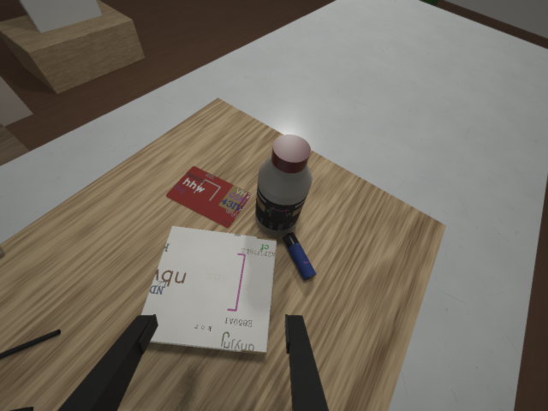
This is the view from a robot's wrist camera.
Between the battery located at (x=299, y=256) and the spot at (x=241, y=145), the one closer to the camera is the battery located at (x=299, y=256).
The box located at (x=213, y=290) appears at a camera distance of 7.9 inches.
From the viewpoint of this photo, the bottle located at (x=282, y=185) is 7.9 inches away.
